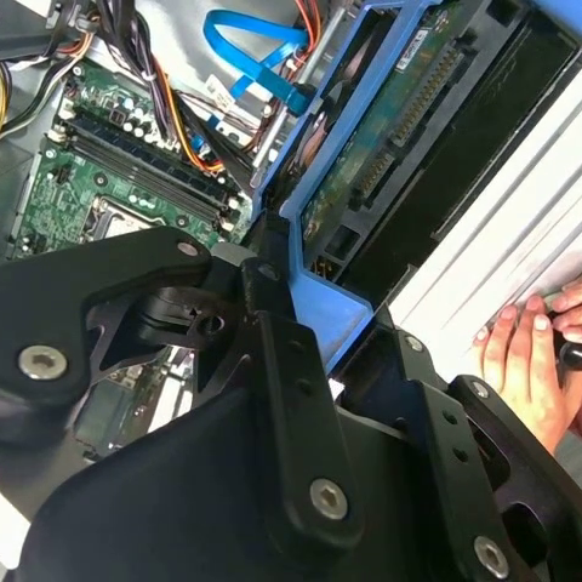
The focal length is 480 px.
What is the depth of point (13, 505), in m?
0.061
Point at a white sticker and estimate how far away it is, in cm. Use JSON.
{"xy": [215, 87], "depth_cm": 32.9}
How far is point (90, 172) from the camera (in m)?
0.402
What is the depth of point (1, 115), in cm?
35.8
